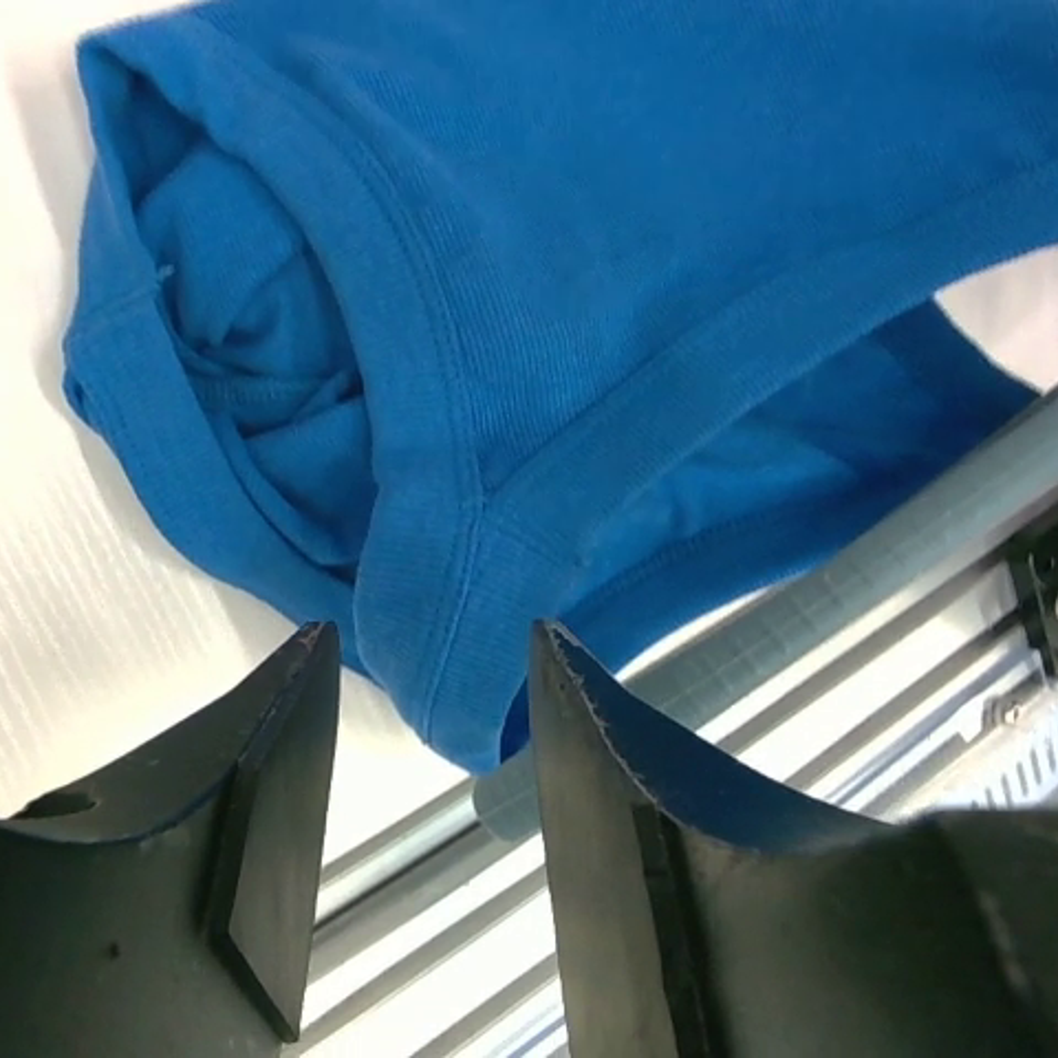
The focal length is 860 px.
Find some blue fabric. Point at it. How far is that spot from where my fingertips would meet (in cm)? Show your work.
Where the fingertips would meet: pixel (431, 641), depth ≈ 14.9 cm
Blue fabric: pixel (494, 314), depth ≈ 19.6 cm
Ahead = object depth − fingertip depth = 19.6 − 14.9 = 4.7 cm
Right of the fingertips ≈ 1.5 cm
Down from the fingertips ≈ -6.8 cm
Total distance = √(ahead² + right² + down²) = √(4.7² + 1.5² + (-6.8)²) = 8.4 cm
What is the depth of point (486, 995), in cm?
26.9
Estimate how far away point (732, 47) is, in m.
0.212
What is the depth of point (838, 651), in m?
0.324
